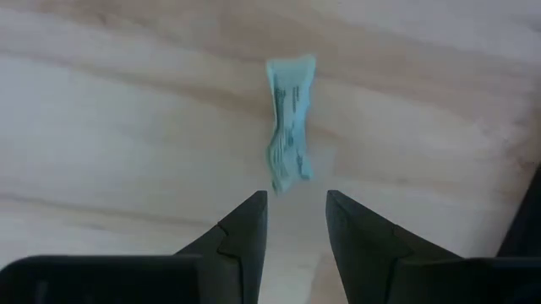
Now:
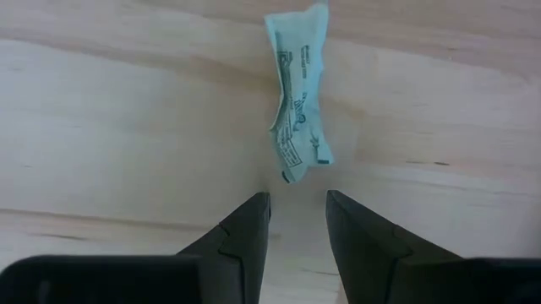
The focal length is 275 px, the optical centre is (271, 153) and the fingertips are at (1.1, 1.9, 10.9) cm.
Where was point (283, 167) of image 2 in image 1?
[274, 179]
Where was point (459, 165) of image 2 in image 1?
[419, 183]
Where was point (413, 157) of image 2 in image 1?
[381, 174]
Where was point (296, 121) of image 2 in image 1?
[286, 143]
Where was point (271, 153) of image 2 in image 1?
[264, 167]
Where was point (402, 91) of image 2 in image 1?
[374, 122]
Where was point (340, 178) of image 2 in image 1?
[319, 189]
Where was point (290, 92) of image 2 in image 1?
[282, 120]
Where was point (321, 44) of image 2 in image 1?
[309, 86]
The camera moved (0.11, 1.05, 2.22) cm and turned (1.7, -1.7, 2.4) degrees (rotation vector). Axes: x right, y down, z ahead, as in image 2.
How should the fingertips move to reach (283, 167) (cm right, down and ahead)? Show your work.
In image 1: (274, 179)
Lens distortion: small
With the camera's turn undone = (274, 179) rotated by (-1.7, 1.7, -2.4) degrees = (283, 187)
Shift in y = 187 - 167 = 20 px
Pixels from centre = 187 - 153 = 34 px
Depth = (focal length × move down - pixels from centre × move ahead) / shift = (275 × 1.05 - 34 × 2.22) / 20 = (288.75 - 75.48) / 20 = 213.27 / 20 = 10.7 cm
Right of the camera = (x - centre x) × depth / focal length = (283 - 271) × 10.7 / 275 = 0.5 cm
Down from the camera = (y - centre y) × depth / focal length = (167 - 153) × 10.7 / 275 = 0.5 cm
Offset = (right, down, depth) - fingertips = (0.5, 0.5, 10.7) - (1.1, 1.9, 10.9) = (-0.6, -1.4, -0.2) cm
If I closed now, would that point be between the fingertips? maybe
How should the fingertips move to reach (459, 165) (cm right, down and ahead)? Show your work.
In image 1: (419, 183)
Lens distortion: small
With the camera's turn undone = (419, 183) rotated by (-1.7, 1.7, -2.4) degrees = (432, 185)
Shift in x = 432 - 459 = -27 px
Pixels from centre = 432 - 271 = 161 px
Depth = (focal length × move right - pixels from centre × move ahead) / shift = (275 × 0.11 - 161 × 2.22) / (-27) = (30.25 - 357.42) / (-27) = -327.17 / (-27) = 12.1 cm
Right of the camera = (x - centre x) × depth / focal length = (459 - 271) × 12.1 / 275 = 8.3 cm
Down from the camera = (y - centre y) × depth / focal length = (165 - 153) × 12.1 / 275 = 0.5 cm
Offset = (right, down, depth) - fingertips = (8.3, 0.5, 12.1) - (1.1, 1.9, 10.9) = (7.2, -1.4, 1.2) cm
If I closed now, would that point be between the fingertips? no
